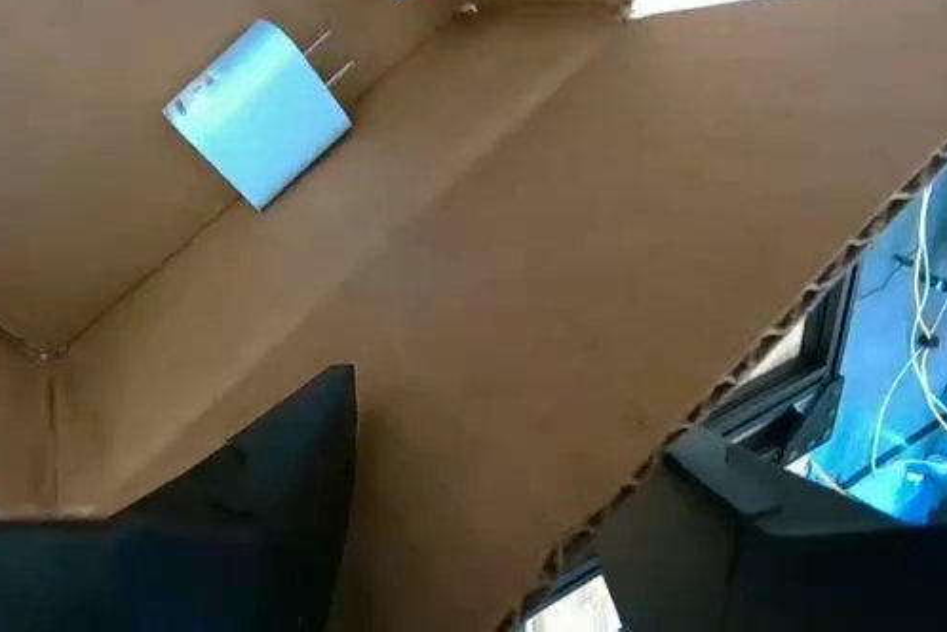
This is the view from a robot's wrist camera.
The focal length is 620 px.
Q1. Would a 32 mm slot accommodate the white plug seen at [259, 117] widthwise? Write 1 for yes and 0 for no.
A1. 0

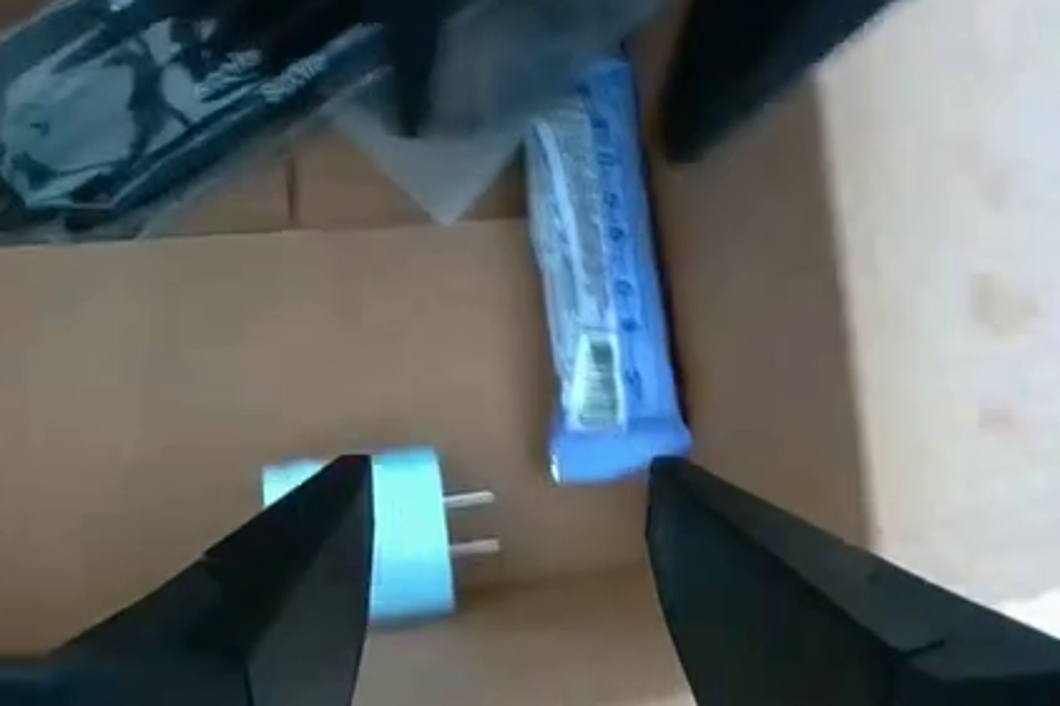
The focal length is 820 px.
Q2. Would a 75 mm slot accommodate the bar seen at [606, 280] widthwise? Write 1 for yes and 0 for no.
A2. 1

